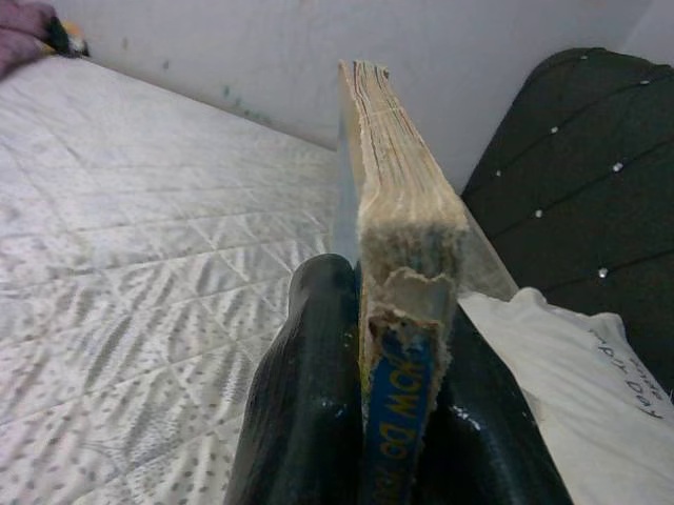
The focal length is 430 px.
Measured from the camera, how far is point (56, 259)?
1.931ft

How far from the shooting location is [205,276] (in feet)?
2.214

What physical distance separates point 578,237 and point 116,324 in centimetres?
89.7

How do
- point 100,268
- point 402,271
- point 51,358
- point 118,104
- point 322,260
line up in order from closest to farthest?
point 402,271 → point 322,260 → point 51,358 → point 100,268 → point 118,104

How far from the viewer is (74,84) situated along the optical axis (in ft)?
3.478

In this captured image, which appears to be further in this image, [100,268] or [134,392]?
[100,268]

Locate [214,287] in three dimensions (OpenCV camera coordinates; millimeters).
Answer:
(-195, 55, 660)

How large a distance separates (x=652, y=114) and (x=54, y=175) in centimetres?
112.8

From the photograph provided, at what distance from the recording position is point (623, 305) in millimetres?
782

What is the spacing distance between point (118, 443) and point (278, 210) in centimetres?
58.5

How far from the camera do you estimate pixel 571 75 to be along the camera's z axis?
110.3 centimetres

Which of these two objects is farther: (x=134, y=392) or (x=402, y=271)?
(x=134, y=392)

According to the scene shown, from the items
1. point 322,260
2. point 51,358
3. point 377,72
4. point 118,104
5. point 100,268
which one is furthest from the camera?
point 118,104

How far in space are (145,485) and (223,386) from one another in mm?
138

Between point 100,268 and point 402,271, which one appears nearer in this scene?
point 402,271

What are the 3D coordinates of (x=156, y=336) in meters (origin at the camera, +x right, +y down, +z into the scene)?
(-0.236, 0.108, 0.545)

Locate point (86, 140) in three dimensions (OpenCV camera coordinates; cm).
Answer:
(-52.1, -23.0, 87.3)

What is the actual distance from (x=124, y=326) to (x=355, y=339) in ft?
1.809

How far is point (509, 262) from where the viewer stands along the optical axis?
1116 millimetres

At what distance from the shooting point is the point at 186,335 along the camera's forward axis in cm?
56.5

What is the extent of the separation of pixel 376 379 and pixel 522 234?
1.142 m

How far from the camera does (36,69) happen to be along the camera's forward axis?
104.6cm

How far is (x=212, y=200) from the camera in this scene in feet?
2.834
